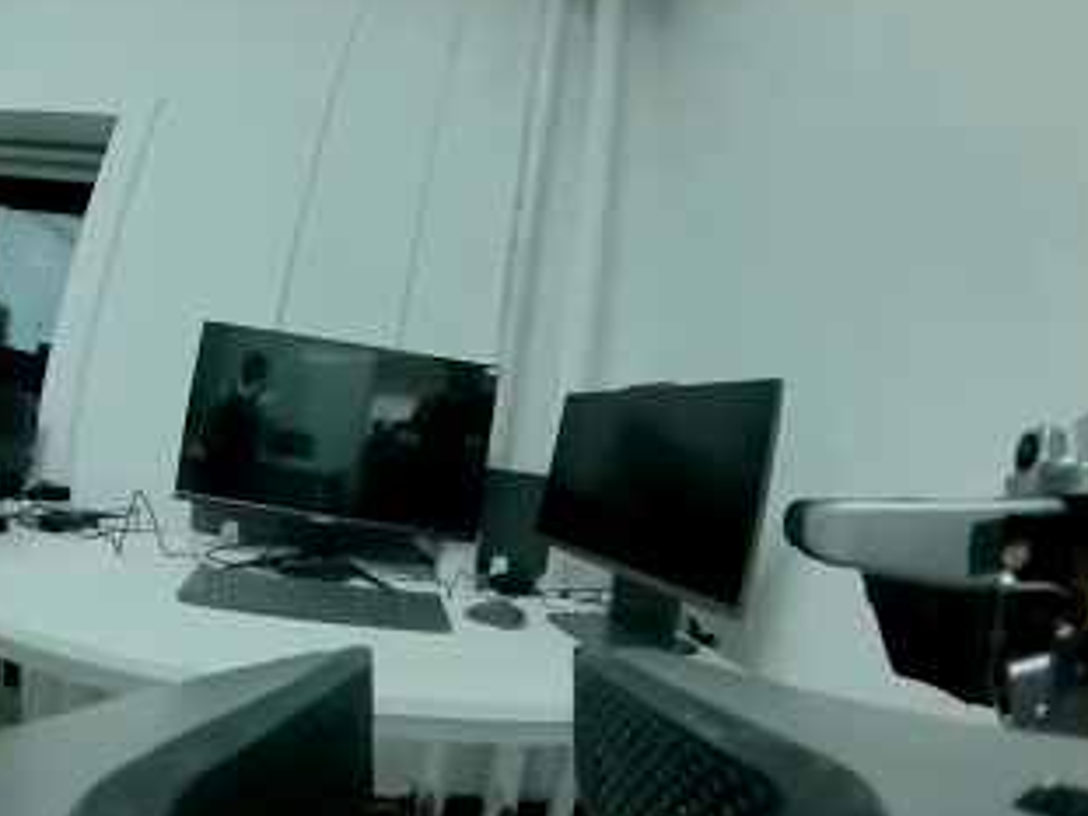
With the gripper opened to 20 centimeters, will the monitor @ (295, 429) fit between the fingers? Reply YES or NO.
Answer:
NO
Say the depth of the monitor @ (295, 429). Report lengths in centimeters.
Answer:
101.9 centimeters
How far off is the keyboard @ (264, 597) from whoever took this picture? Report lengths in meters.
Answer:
0.763 meters
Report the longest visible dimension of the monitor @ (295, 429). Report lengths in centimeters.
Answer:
61.4 centimeters
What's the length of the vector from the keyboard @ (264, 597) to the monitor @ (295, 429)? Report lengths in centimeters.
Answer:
35.9 centimeters
